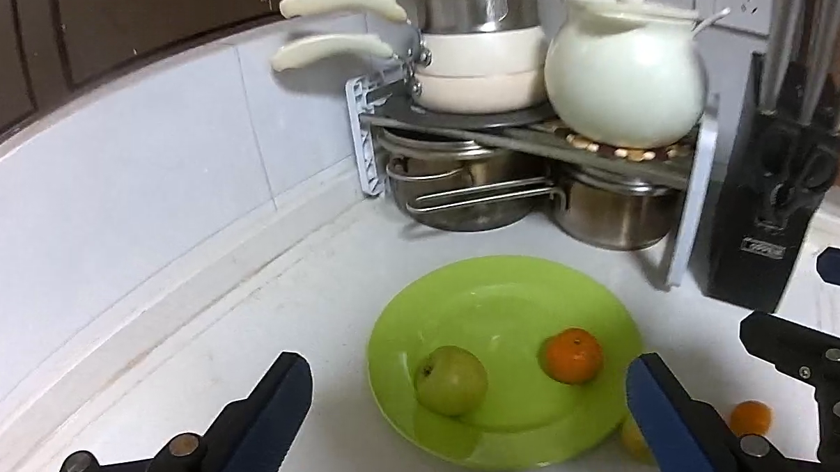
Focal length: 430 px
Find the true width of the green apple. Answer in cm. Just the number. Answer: 4.8
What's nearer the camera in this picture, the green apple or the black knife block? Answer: green apple
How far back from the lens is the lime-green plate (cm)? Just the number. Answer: 38.9
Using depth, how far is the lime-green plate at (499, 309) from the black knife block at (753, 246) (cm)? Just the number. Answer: 25.2
